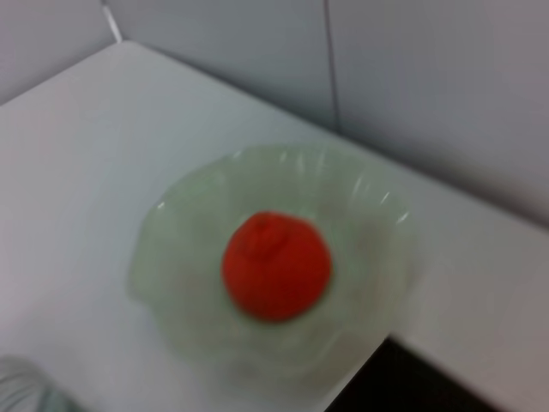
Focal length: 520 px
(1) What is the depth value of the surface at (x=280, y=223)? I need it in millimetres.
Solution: 369
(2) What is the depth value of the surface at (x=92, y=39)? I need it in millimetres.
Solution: 768
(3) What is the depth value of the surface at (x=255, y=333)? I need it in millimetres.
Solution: 396
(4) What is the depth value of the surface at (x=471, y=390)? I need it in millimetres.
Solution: 337
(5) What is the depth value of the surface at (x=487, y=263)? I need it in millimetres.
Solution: 402
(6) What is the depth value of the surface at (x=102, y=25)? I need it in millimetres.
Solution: 770
